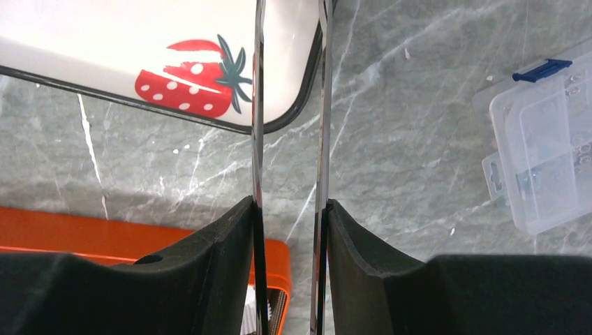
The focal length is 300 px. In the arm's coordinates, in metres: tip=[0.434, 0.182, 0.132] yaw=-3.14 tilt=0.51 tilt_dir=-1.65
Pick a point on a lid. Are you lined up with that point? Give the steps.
Lid: pixel (539, 167)
Where the gripper would land: (289, 138)
Offset right in the image ≈ 0.202 m
Offset up in the image ≈ -0.017 m
Image right, in the arm's axes = (cos(yaw), sin(yaw)) = (cos(-3.14), sin(-3.14)) = (-1.000, -0.002)
Image up, in the arm's axes = (-sin(yaw), cos(yaw)) = (0.002, -1.000)
Move = offset right * image right + offset up * image up = 0.202 * (-1.000, -0.002) + (-0.017) * (0.002, -1.000) = (-0.202, 0.017) m
New position = tip + move = (0.434, 0.182) + (-0.202, 0.017) = (0.232, 0.199) m
Distance to move = sqrt((-0.202)^2 + 0.017^2) = 0.203 m
Lined up (within 0.02 m)? 0.203 >= 0.02, so no
